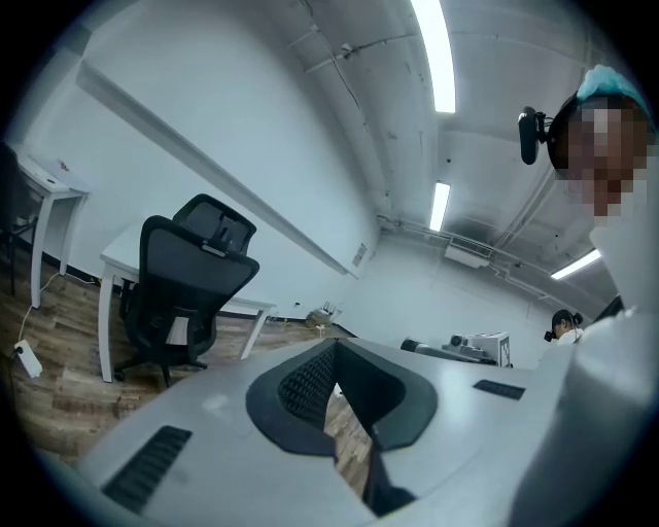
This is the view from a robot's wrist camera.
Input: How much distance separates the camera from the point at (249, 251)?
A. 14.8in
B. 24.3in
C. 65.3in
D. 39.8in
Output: C. 65.3in
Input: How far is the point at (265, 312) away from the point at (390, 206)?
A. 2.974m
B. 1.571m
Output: A. 2.974m
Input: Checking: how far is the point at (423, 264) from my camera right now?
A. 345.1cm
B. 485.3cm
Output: A. 345.1cm
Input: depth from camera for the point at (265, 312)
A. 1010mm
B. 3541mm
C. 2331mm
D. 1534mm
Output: A. 1010mm
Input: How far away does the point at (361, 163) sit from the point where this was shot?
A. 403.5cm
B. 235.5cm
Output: B. 235.5cm
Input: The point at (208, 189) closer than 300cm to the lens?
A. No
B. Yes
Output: B. Yes
